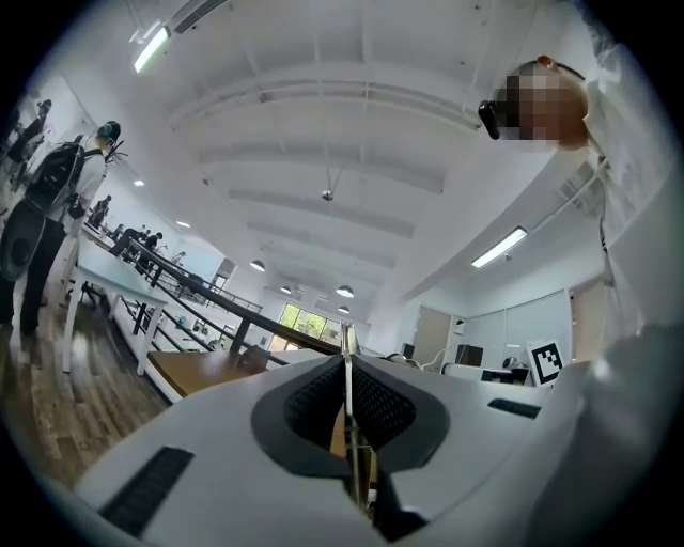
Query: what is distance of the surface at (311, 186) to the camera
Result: 338.7 centimeters
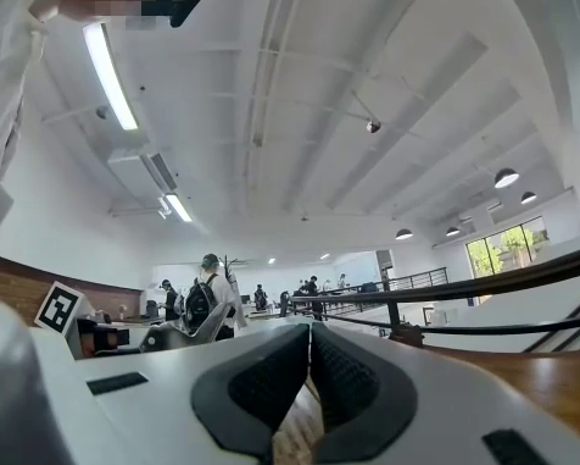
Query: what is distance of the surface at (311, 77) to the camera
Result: 212.5 centimeters
